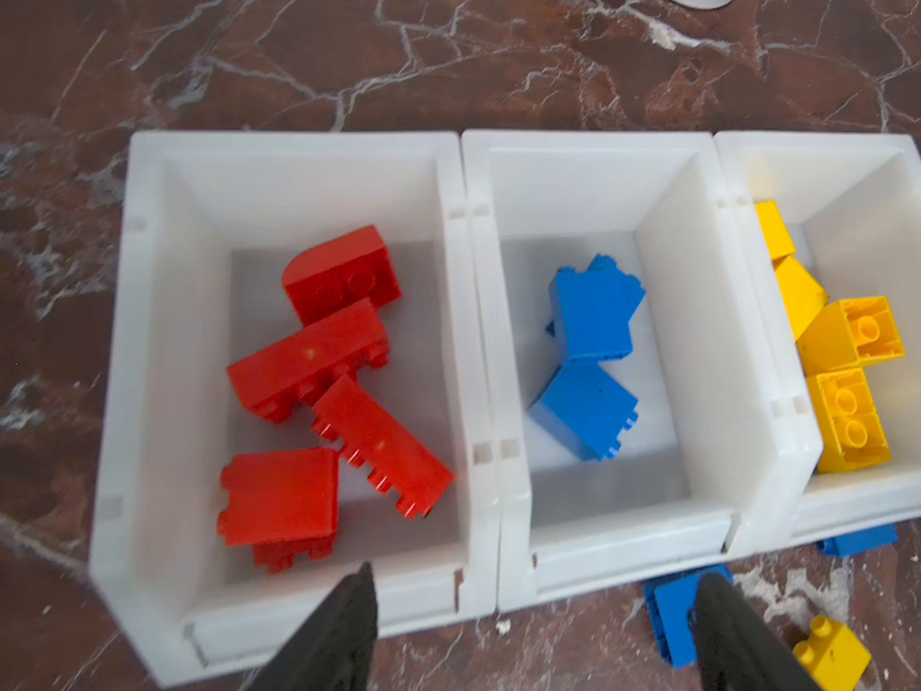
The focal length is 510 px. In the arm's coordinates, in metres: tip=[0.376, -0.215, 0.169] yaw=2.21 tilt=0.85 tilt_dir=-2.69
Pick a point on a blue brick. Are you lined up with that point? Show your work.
Blue brick: pixel (857, 542)
Spot straight below the gripper: (471, 565)
Gap right in the picture ≈ 0.204 m
Gap up in the picture ≈ 0.003 m
Picture right, in the arm's axes = (cos(yaw), sin(yaw)) = (cos(2.21), sin(2.21)) = (-0.597, 0.803)
Picture up, in the arm's axes = (-sin(yaw), cos(yaw)) = (-0.803, -0.597)
Move = gap right × picture right + gap up × picture up = 0.204 × (-0.597, 0.803) + 0.003 × (-0.803, -0.597) = (-0.124, 0.162) m
New position = tip + move = (0.376, -0.215) + (-0.124, 0.162) = (0.252, -0.053) m
Length of the move = √((-0.124)² + 0.162²) = 0.204 m
Lined up (within 0.02 m)? 0.204 ≥ 0.02, so no
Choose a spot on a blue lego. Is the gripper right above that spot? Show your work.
Blue lego: pixel (584, 406)
Spot straight below the gripper: (471, 565)
Gap right in the picture ≈ 0.052 m
Gap up in the picture ≈ 0.060 m
Picture right, in the arm's axes = (cos(yaw), sin(yaw)) = (cos(2.21), sin(2.21)) = (-0.597, 0.803)
Picture up, in the arm's axes = (-sin(yaw), cos(yaw)) = (-0.803, -0.597)
Move = gap right × picture right + gap up × picture up = 0.052 × (-0.597, 0.803) + 0.060 × (-0.803, -0.597) = (-0.079, 0.006) m
New position = tip + move = (0.376, -0.215) + (-0.079, 0.006) = (0.297, -0.209) m
Length of the move = √((-0.079)² + 0.006²) = 0.079 m
Lined up (within 0.02 m)? 0.079 ≥ 0.02, so no
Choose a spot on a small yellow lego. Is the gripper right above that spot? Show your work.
Small yellow lego: pixel (832, 656)
Spot straight below the gripper: (471, 565)
Gap right in the picture ≈ 0.180 m
Gap up in the picture ≈ -0.044 m
Picture right, in the arm's axes = (cos(yaw), sin(yaw)) = (cos(2.21), sin(2.21)) = (-0.597, 0.803)
Picture up, in the arm's axes = (-sin(yaw), cos(yaw)) = (-0.803, -0.597)
Move = gap right × picture right + gap up × picture up = 0.180 × (-0.597, 0.803) + (-0.044) × (-0.803, -0.597) = (-0.072, 0.171) m
New position = tip + move = (0.376, -0.215) + (-0.072, 0.171) = (0.304, -0.044) m
Length of the move = √((-0.072)² + 0.171²) = 0.186 m
Lined up (within 0.02 m)? 0.186 ≥ 0.02, so no
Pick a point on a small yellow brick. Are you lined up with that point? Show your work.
Small yellow brick: pixel (787, 251)
Spot straight below the gripper: (471, 565)
Gap right in the picture ≈ 0.174 m
Gap up in the picture ≈ 0.146 m
Picture right, in the arm's axes = (cos(yaw), sin(yaw)) = (cos(2.21), sin(2.21)) = (-0.597, 0.803)
Picture up, in the arm's axes = (-sin(yaw), cos(yaw)) = (-0.803, -0.597)
Move = gap right × picture right + gap up × picture up = 0.174 × (-0.597, 0.803) + 0.146 × (-0.803, -0.597) = (-0.221, 0.053) m
New position = tip + move = (0.376, -0.215) + (-0.221, 0.053) = (0.155, -0.162) m
Length of the move = √((-0.221)² + 0.053²) = 0.227 m
Lined up (within 0.02 m)? 0.227 ≥ 0.02, so no
